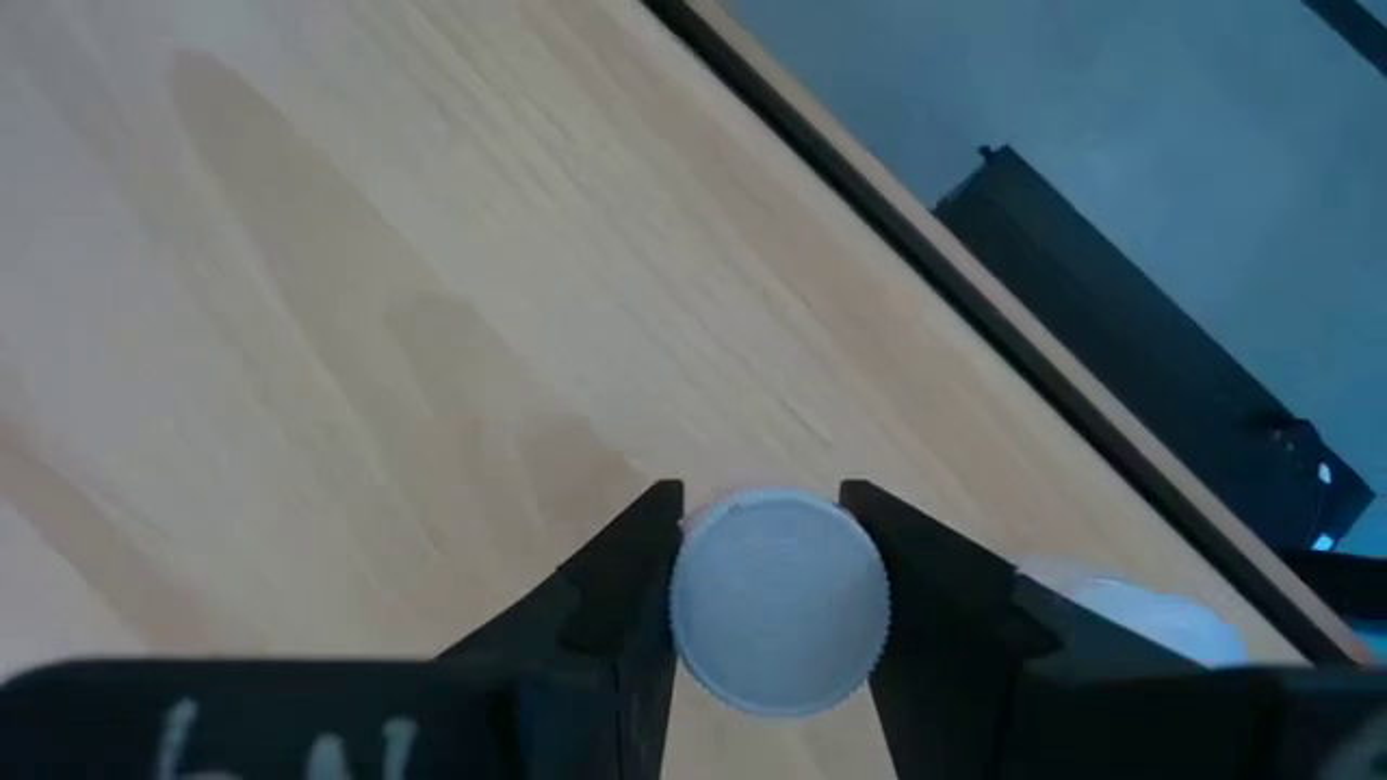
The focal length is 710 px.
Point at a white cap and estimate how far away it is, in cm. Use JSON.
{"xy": [776, 586], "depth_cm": 8.4}
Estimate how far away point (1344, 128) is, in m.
1.17
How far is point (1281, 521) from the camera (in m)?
0.57
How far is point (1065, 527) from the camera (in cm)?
18.7
